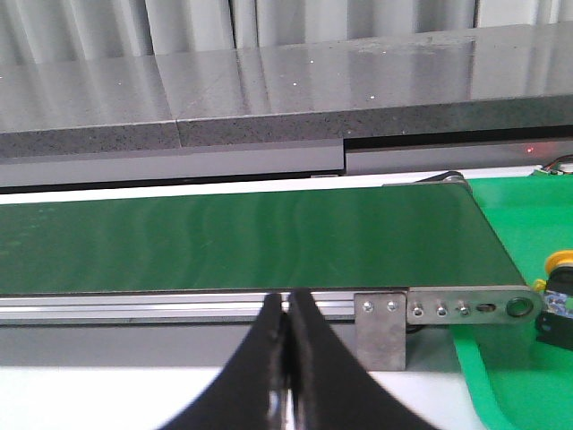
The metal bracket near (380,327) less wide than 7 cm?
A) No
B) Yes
B
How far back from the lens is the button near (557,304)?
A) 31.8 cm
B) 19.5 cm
A
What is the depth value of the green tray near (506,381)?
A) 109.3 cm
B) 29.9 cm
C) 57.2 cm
B
